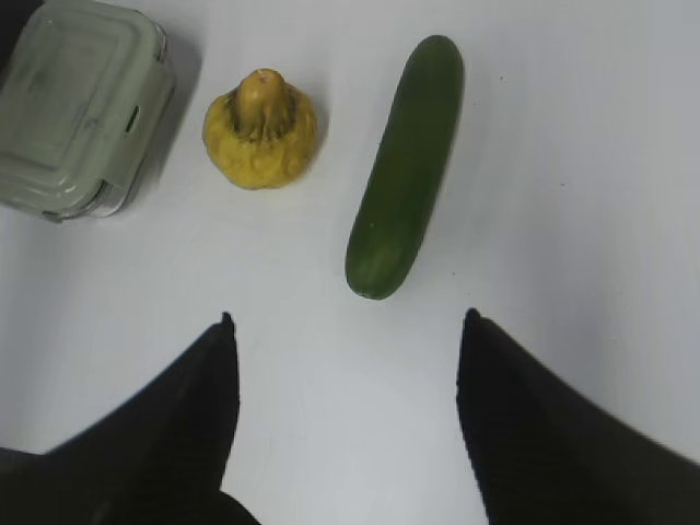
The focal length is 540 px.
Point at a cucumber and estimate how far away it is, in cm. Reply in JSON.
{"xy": [397, 205], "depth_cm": 31.9}
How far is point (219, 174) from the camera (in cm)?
38.4
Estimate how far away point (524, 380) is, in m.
0.091
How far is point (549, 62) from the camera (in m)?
0.372
